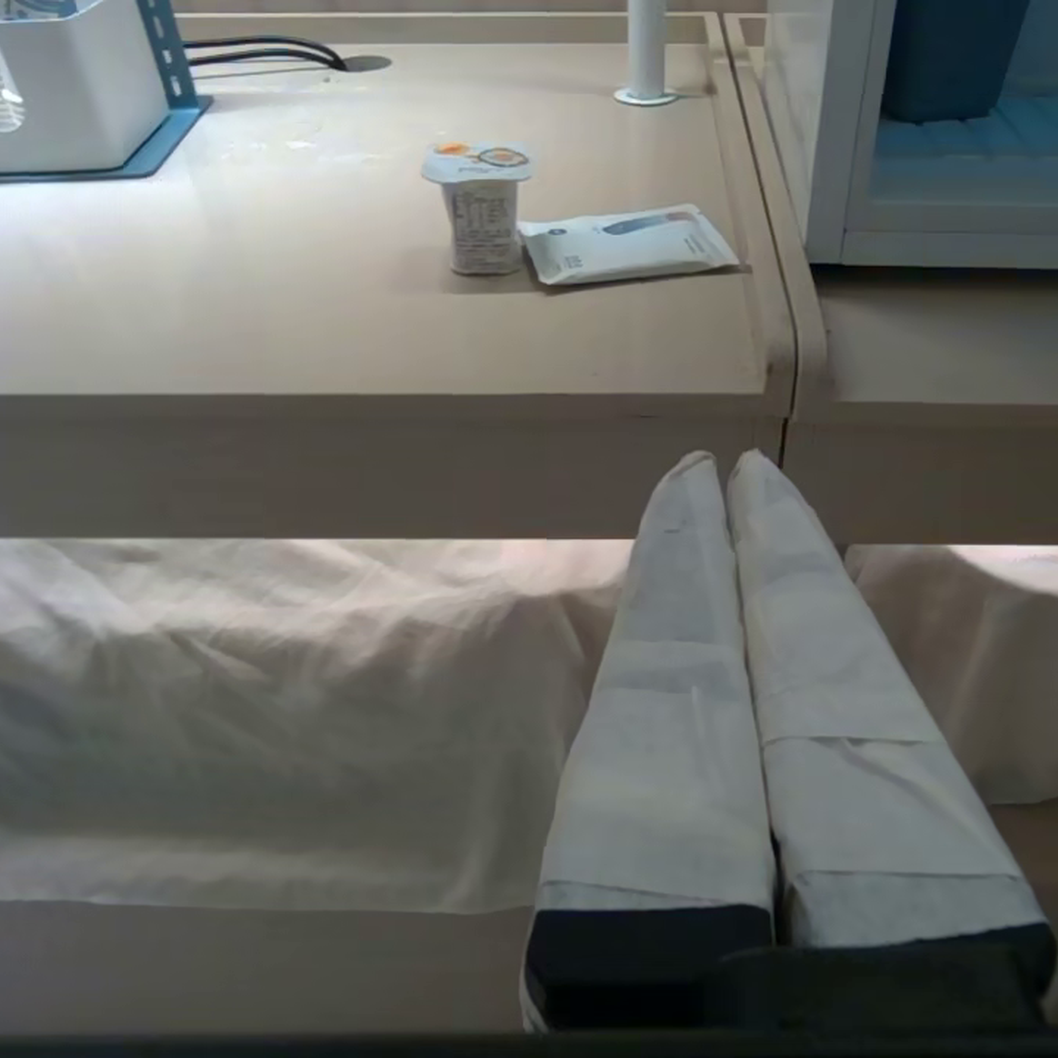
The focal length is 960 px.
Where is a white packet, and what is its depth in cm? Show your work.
Pixel: (644, 244)
Edge pixels: (531, 255), (721, 234)
Span in pixels = √((721 - 531)² + (255 - 234)²) = 191 px
Actual span ≈ 12.1 cm
Distance = focal length · actual span / span in pixels = 960 · 12.1 / 191 = 60.8 cm
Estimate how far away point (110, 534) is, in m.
0.539
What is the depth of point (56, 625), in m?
0.797
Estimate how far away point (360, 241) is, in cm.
61.3
